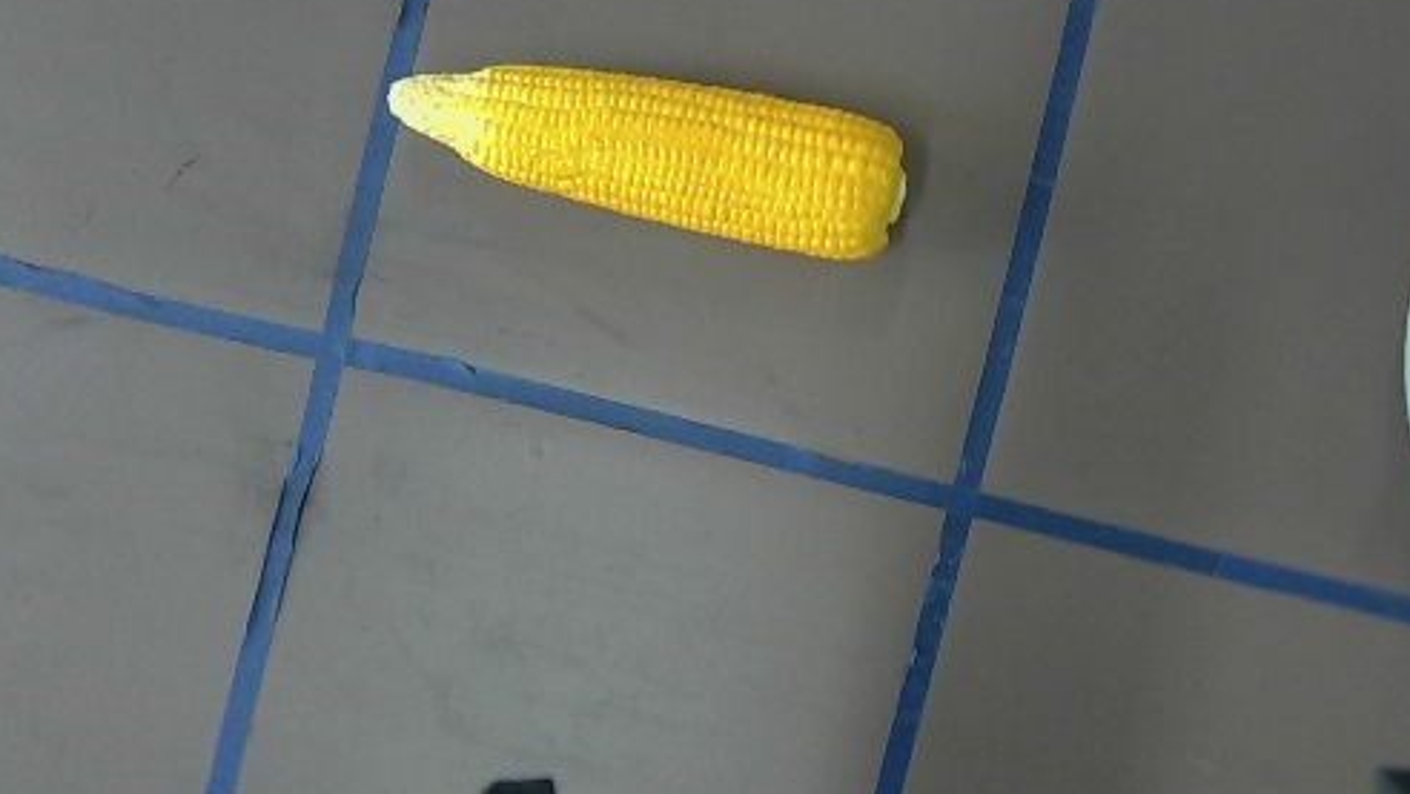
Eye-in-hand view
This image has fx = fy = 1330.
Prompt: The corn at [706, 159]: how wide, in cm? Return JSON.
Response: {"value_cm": 4.7}

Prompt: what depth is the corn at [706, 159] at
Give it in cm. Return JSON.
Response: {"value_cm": 44.6}

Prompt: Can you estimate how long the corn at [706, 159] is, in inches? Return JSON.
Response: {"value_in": 7.2}

